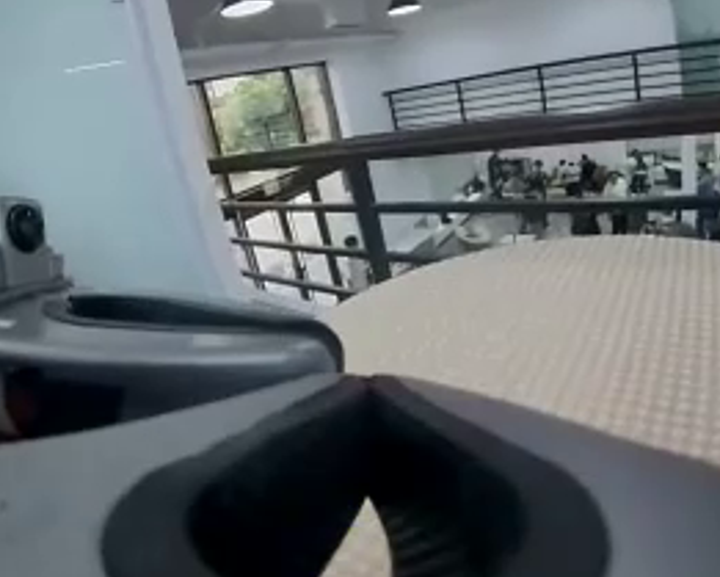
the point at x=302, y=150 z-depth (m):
1.45
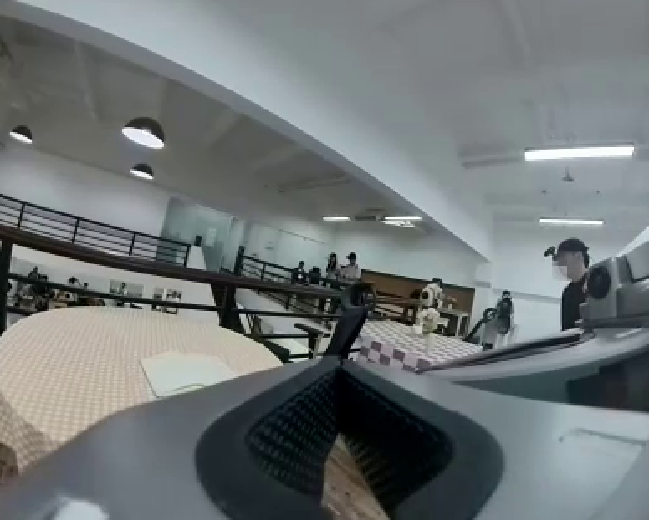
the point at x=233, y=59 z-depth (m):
1.45
